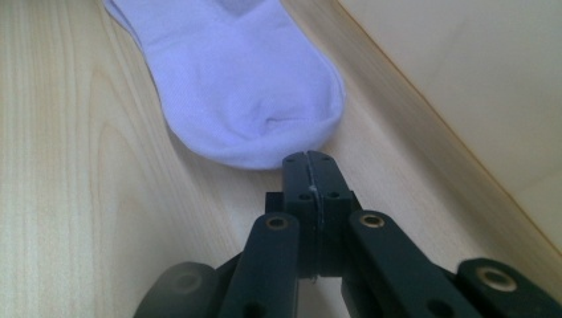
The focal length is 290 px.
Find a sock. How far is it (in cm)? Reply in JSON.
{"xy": [251, 86], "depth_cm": 12.9}
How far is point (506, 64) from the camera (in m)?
0.097
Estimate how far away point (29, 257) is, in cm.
11.1
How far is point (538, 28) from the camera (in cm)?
8.4
